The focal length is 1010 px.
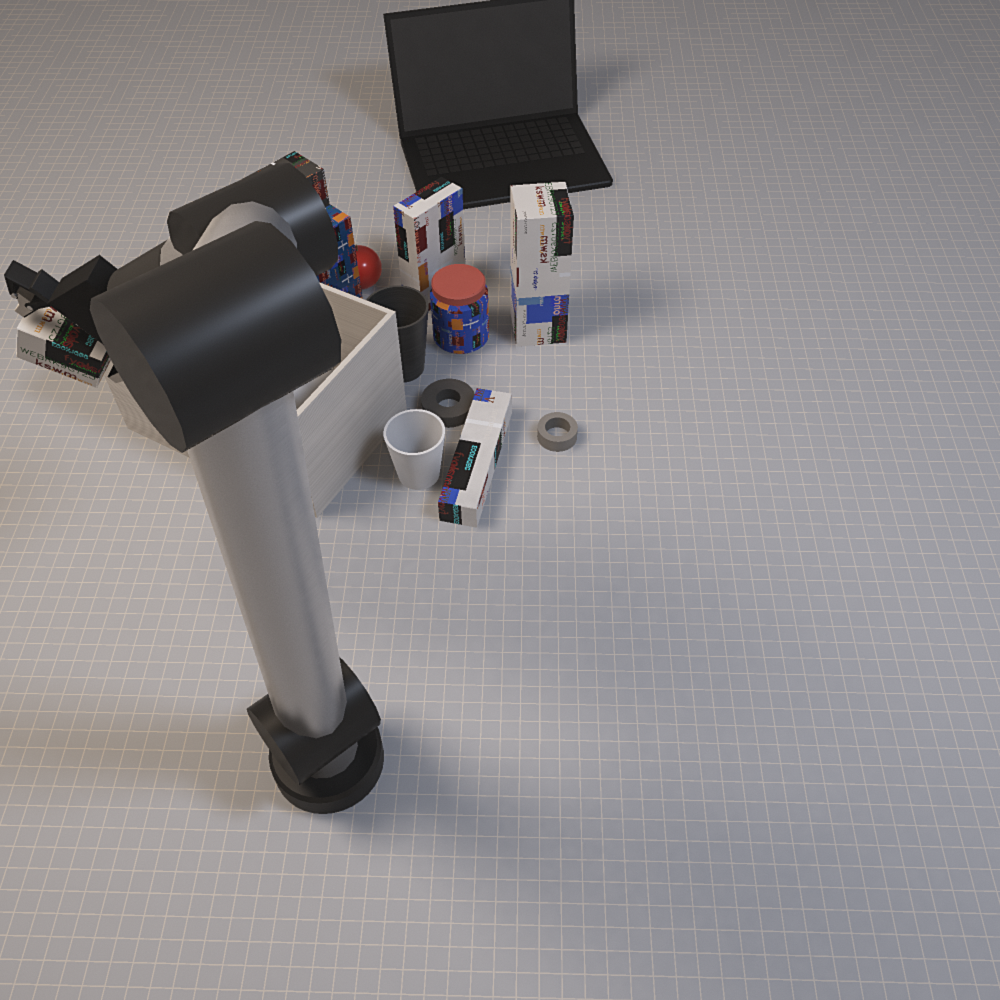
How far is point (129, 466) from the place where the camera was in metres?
1.26

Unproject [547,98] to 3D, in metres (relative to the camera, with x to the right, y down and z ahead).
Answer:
(0.080, -0.680, 1.705)

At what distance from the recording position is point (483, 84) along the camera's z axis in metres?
1.67

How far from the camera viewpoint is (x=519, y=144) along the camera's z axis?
1670 millimetres

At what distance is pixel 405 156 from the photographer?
166.1 cm

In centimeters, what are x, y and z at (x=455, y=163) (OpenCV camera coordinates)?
(-7.2, -54.8, 163.7)

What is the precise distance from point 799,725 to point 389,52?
1.21m

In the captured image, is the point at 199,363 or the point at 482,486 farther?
the point at 482,486

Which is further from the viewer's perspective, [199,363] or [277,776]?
[277,776]

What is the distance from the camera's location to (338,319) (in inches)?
48.68

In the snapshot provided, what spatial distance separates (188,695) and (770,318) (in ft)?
3.02

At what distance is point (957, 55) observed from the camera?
73.27 inches

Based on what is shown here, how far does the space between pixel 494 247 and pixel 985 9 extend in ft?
3.95

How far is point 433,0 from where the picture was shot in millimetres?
2009

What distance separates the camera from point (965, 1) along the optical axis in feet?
6.53

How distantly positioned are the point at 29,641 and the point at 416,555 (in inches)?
17.09

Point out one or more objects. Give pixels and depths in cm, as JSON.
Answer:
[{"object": "jar", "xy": [459, 308], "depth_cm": 131.2}, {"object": "cup", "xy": [416, 439], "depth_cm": 123.8}]
